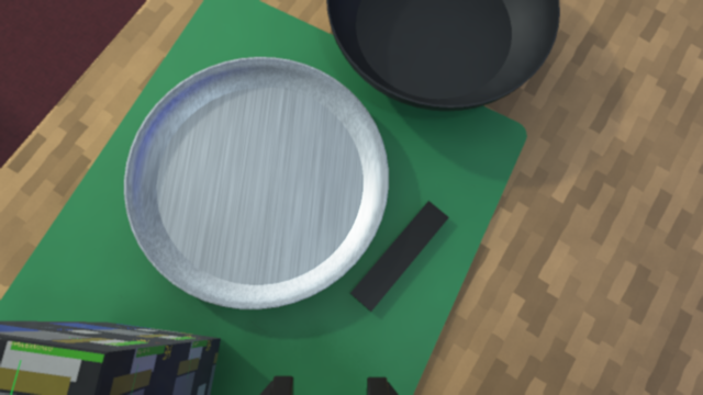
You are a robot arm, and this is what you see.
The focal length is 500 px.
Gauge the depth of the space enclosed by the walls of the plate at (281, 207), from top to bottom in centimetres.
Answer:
1.4
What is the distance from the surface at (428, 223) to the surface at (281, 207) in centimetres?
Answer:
9.0
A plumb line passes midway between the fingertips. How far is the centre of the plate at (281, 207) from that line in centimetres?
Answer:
11.5
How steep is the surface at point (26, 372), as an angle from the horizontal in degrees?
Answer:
0
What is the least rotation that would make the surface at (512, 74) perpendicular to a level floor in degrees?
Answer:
42
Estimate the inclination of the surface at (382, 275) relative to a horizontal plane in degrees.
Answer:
0
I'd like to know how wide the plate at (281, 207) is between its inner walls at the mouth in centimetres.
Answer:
15.2
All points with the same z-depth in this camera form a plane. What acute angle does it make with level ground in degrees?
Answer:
14
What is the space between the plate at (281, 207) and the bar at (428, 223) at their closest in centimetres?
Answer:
1.2
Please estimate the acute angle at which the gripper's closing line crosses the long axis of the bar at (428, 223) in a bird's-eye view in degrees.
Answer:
50
